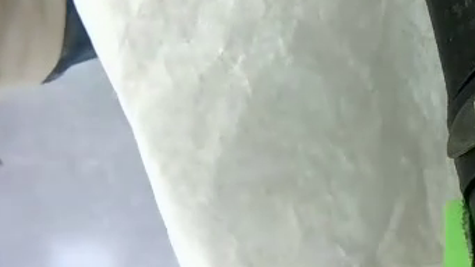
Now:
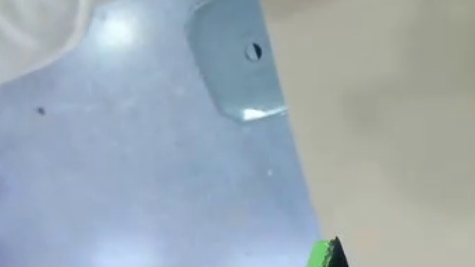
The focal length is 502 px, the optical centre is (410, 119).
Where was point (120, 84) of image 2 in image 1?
[80, 143]
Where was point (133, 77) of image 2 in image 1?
[93, 137]
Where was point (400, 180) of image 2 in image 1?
out of view
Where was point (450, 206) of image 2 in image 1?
out of view
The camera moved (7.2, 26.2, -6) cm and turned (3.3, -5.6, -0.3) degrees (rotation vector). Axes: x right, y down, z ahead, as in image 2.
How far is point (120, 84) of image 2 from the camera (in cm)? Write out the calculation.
Match in image 1: (80, 143)
Lens distortion: too large to triangulate
Depth ≈ 146.2 cm
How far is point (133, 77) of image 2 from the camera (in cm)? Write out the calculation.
Match in image 1: (93, 137)
Lens distortion: too large to triangulate
Depth ≈ 144.4 cm
